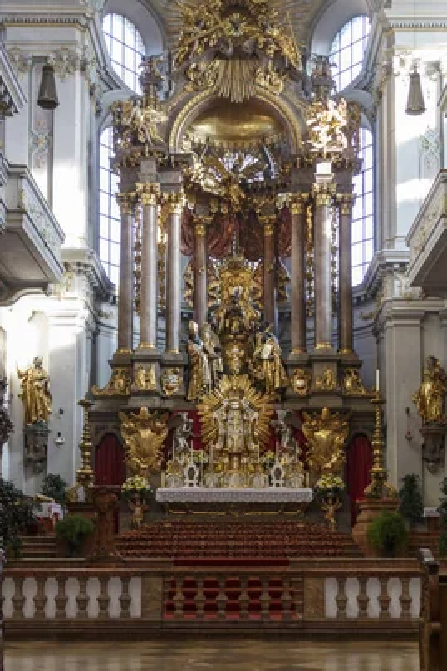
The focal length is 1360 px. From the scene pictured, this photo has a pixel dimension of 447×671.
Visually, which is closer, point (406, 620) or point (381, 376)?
point (406, 620)

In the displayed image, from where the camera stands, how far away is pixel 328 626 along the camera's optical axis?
14.0 meters

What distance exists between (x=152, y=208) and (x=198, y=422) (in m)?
4.41

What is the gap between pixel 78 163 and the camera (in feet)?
86.7

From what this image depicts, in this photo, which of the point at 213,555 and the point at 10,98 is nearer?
the point at 10,98

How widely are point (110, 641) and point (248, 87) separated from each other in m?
16.1

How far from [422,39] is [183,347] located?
7.71 meters

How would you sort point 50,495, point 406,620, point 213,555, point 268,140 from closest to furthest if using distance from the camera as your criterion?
point 406,620, point 213,555, point 50,495, point 268,140

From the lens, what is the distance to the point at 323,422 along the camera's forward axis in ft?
85.5

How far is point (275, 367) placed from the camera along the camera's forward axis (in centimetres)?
2665

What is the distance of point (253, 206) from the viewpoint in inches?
1152

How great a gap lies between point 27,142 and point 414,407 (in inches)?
351

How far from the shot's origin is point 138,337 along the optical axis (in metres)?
27.9

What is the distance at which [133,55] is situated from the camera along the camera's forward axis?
32.0m

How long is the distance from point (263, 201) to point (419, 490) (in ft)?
25.3

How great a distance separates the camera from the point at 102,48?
2862 centimetres

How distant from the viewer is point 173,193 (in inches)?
1082

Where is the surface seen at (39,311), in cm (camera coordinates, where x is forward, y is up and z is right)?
(2577, 46, -351)

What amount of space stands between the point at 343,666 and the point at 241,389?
15.0 metres

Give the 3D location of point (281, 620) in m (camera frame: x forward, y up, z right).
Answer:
(14.14, -2.94, 0.60)

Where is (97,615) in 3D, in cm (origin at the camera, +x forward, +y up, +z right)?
(1414, -289, -131)

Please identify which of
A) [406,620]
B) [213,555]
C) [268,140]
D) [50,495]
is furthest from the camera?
[268,140]
